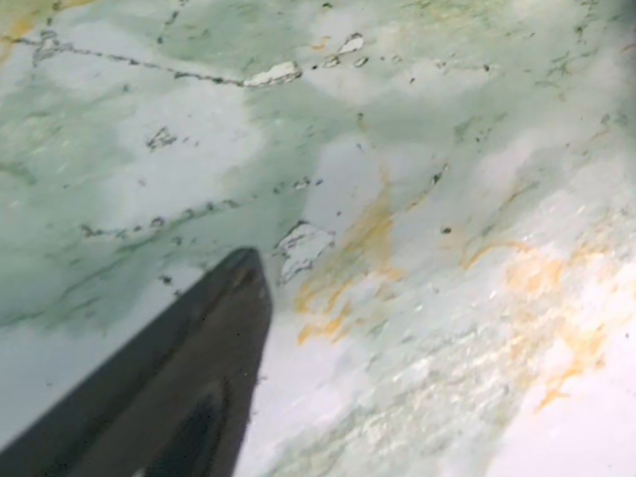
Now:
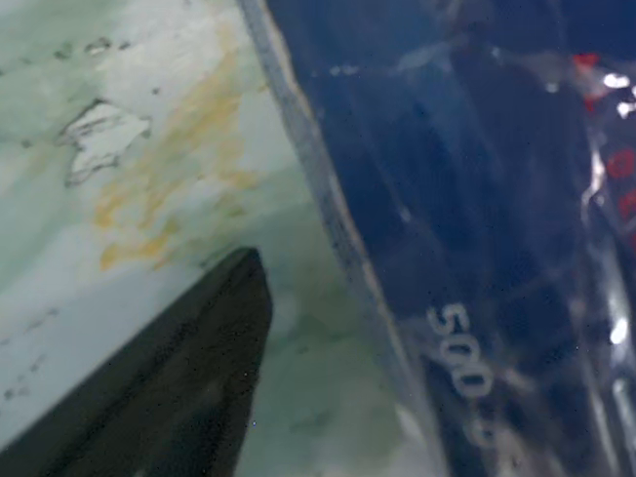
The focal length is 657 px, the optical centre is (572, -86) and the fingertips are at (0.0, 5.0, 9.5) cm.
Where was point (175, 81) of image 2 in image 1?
[351, 206]
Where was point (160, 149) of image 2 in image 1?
[340, 254]
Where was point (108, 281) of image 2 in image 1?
[302, 354]
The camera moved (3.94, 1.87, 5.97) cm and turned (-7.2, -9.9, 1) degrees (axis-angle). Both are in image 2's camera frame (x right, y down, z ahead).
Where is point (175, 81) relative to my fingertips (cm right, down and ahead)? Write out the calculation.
In image 1: (351, 206)
Lens distortion: small
With the camera's turn undone = (351, 206) rotated by (7.2, 9.9, -1) degrees = (483, 105)
Disparity in x = 483 - 175 = 308 px
Pixels from centre = 483 - 572 = -89 px
Depth = (focal length × move right - pixels from centre × move ahead) / disparity = (657 × 3.94 - (-89) × 5.97) / 308 = (2588.58 - (-531.33)) / 308 = 3119.91 / 308 = 10.1 cm
Right of the camera ≈ -6.1 cm
Down from the camera ≈ 2.4 cm
Offset = (right, down, depth) - fingertips = (-6.1, 2.4, 10.1) - (0.0, 5.0, 9.5) = (-6.1, -2.6, 0.6) cm
Between the fingers? no
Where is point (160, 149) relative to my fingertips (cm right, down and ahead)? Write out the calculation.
In image 1: (340, 254)
Lens distortion: small
With the camera's turn undone = (340, 254) rotated by (7.2, 9.9, -1) degrees = (475, 146)
Disparity in x = 475 - 160 = 315 px
Pixels from centre = 475 - 572 = -97 px
Depth = (focal length × move right - pixels from centre × move ahead) / disparity = (657 × 3.94 - (-97) × 5.97) / 315 = (2588.58 - (-579.09)) / 315 = 3167.67 / 315 = 10.1 cm
Right of the camera ≈ -6.4 cm
Down from the camera ≈ 3.4 cm
Offset = (right, down, depth) - fingertips = (-6.4, 3.4, 10.1) - (0.0, 5.0, 9.5) = (-6.4, -1.6, 0.6) cm
Between the fingers? no
